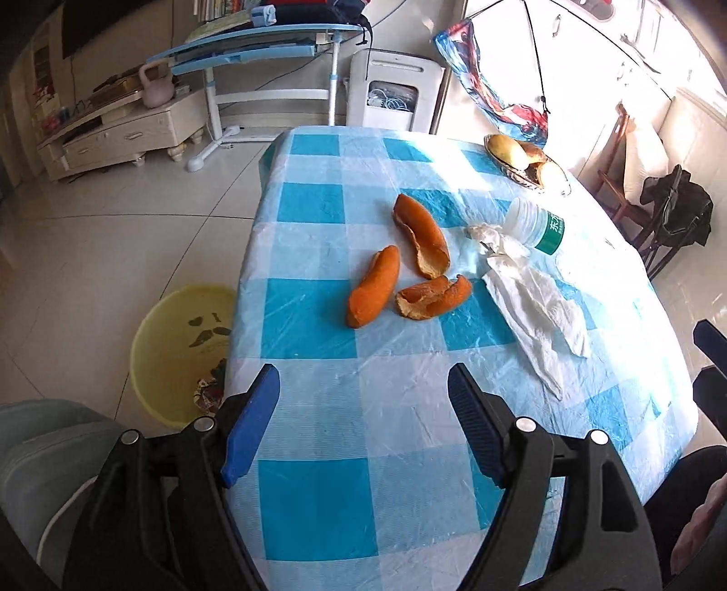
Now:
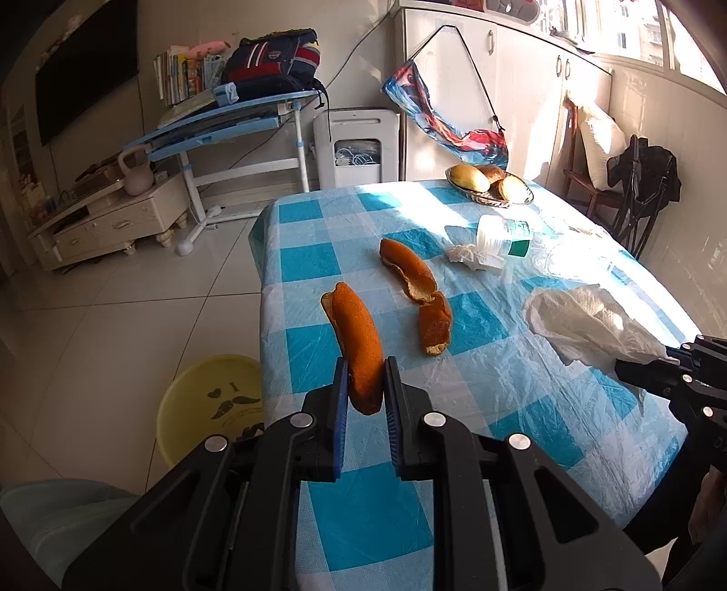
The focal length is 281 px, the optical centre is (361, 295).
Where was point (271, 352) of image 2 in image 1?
[247, 303]
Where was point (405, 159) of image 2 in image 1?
[440, 113]
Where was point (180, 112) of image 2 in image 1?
[212, 28]
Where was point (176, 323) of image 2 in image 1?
[173, 241]
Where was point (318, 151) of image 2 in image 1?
[351, 87]
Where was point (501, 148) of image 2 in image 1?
[541, 129]
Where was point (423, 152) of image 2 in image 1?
[460, 111]
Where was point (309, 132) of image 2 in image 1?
[345, 67]
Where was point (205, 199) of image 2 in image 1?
[225, 117]
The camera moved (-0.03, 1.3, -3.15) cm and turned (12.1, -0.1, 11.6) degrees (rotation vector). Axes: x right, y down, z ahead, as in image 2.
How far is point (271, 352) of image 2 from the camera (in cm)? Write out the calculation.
Match in image 1: (247, 303)
Lens distortion: small
Without the rotation = (247, 303) rotated by (-12.1, 0.1, -11.6) degrees = (253, 387)
Disparity in y = 387 − 352 = 35 px
Pixels from centre = 387 − 295 = 92 px
Depth = (focal length × move down − pixels from centre × move ahead) / disparity = (281 × 1.3 − 92 × (-3.15)) / 35 = (365.3 − (-289.8)) / 35 = 655.1 / 35 = 18.7 cm
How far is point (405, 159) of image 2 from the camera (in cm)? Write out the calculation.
Match in image 1: (440, 113)
Lens distortion: too large to triangulate
Depth by eye ≈ 111.3 cm
